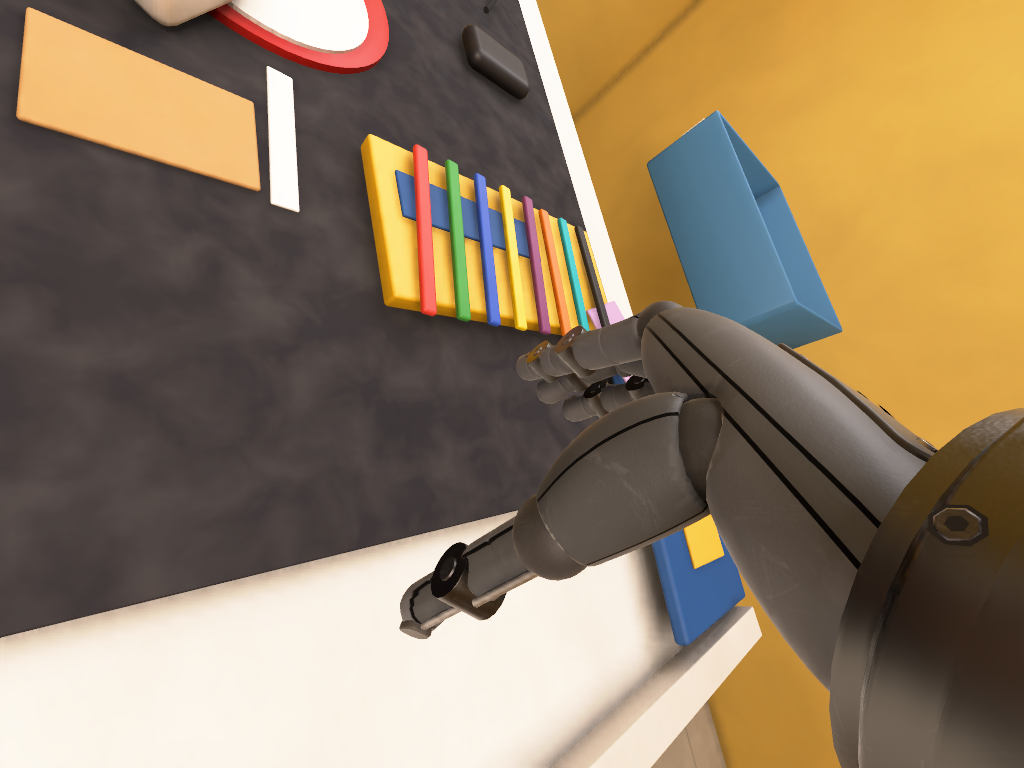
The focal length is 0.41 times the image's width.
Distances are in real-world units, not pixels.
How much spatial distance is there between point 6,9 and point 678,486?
47.4 centimetres

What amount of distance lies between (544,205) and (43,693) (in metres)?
0.671

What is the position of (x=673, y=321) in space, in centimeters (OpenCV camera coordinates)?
(3.8, -1.5, 10.2)

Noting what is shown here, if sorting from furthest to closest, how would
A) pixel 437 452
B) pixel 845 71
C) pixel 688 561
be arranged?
1. pixel 845 71
2. pixel 688 561
3. pixel 437 452

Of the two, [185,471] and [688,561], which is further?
[688,561]

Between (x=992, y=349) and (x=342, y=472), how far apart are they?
1710mm

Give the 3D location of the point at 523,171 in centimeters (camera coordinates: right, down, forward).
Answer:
(1.7, -31.5, 65.2)

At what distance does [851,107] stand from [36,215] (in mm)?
2016

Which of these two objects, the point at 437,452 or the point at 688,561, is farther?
the point at 688,561

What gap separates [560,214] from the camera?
0.687 metres

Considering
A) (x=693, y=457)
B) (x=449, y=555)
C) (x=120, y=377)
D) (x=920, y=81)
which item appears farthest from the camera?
(x=920, y=81)

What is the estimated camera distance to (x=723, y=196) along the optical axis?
944mm

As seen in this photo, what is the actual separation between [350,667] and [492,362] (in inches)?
11.42

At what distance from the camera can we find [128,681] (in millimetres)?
228

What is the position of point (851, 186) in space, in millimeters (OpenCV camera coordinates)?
(1118, -651, 1449)

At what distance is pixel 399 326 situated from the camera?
40.3 cm

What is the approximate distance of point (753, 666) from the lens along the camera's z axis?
161.5 cm

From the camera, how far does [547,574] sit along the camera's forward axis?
93mm

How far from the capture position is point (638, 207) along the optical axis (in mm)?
2005

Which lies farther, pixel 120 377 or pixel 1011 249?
pixel 1011 249

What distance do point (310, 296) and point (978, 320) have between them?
5.640 feet

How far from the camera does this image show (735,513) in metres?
0.064

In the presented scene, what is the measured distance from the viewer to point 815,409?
0.065 m
